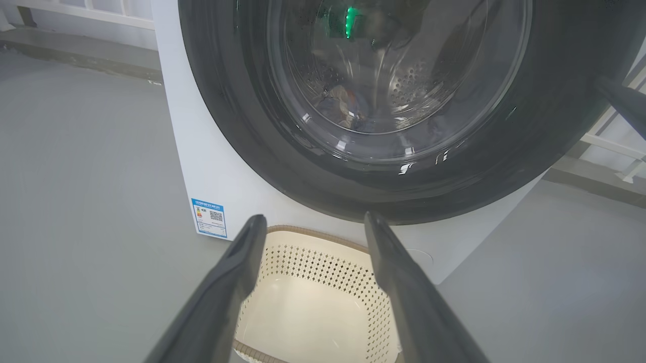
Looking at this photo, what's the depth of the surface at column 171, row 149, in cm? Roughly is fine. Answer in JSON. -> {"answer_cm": 77}
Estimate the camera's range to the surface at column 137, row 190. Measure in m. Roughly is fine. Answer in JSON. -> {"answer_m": 0.65}
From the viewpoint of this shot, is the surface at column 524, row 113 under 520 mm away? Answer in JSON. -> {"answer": true}
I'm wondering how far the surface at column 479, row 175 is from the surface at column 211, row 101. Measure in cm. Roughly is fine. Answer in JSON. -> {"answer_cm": 38}
